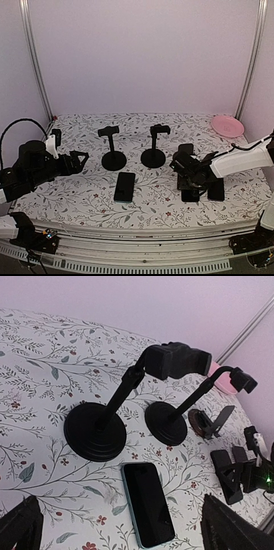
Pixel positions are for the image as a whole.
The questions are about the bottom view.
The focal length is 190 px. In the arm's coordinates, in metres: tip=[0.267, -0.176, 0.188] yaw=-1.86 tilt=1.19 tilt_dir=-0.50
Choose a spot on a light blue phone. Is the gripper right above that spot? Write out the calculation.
Light blue phone: pixel (148, 504)
Spot straight below the gripper: (58, 528)
Gap right in the image ≈ 0.136 m
Gap up in the image ≈ 0.048 m
Image right, in the arm's axes = (cos(yaw), sin(yaw)) = (cos(-1.86), sin(-1.86)) = (-0.285, -0.958)
Image up, in the arm's axes = (-sin(yaw), cos(yaw)) = (0.958, -0.285)
Move = gap right · image right + gap up · image up = 0.136 · (-0.285, -0.958) + 0.048 · (0.958, -0.285) = (0.007, -0.144) m
Goal = tip + move = (0.267, -0.176) + (0.007, -0.144) = (0.274, -0.320) m
Length of the move = √(0.007² + (-0.144)²) = 0.144 m
Lined up (within 0.02 m)? 0.144 ≥ 0.02, so no
